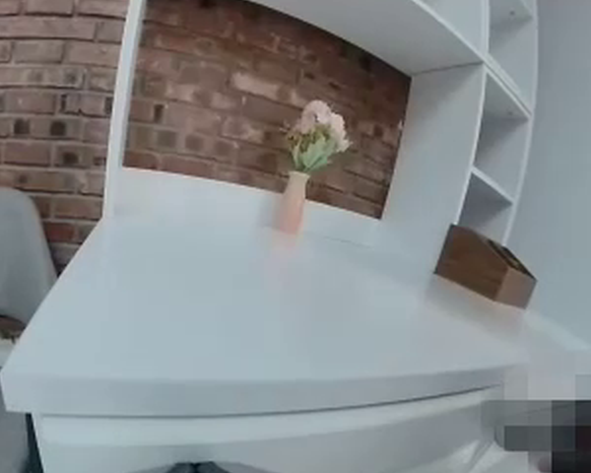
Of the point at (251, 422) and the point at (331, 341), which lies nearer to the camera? The point at (251, 422).
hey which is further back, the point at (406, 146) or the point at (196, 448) The point at (406, 146).
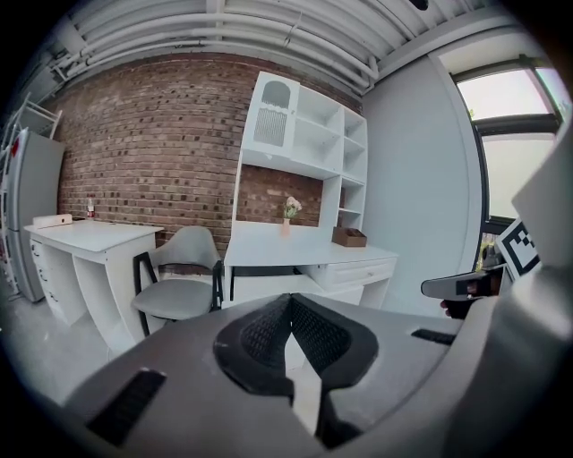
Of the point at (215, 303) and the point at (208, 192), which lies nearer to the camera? The point at (215, 303).
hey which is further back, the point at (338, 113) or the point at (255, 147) The point at (338, 113).
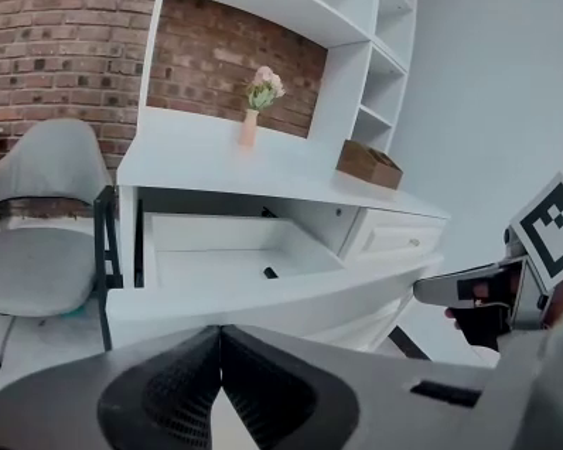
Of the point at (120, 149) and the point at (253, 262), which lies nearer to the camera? The point at (253, 262).
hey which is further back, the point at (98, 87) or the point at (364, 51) The point at (364, 51).
